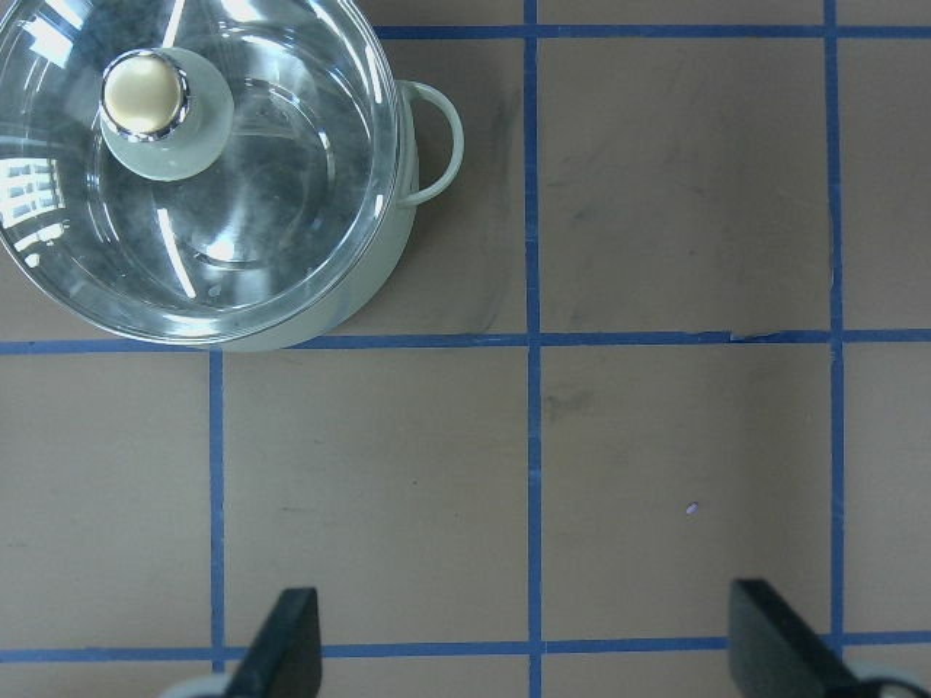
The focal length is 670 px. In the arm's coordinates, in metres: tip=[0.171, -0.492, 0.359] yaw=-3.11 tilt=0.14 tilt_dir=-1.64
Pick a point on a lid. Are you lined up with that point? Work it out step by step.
Lid: at (211, 255)
Going straight down, the gripper lands at: (480, 445)
Gap right in the image ≈ -0.176 m
Gap up in the image ≈ 0.135 m
Image right, in the arm's axes = (cos(yaw), sin(yaw)) = (cos(-3.11), sin(-3.11)) = (-1.000, -0.032)
Image up, in the arm's axes = (-sin(yaw), cos(yaw)) = (0.032, -1.000)
Move = gap right × image right + gap up × image up = -0.176 × (-1.000, -0.032) + 0.135 × (0.032, -1.000) = (0.180, -0.129) m
Goal = tip + move = (0.171, -0.492) + (0.180, -0.129) = (0.351, -0.621) m
Distance to move = √(0.180² + (-0.129)²) = 0.221 m
Lined up (within 0.02 m)? 0.221 ≥ 0.02, so no
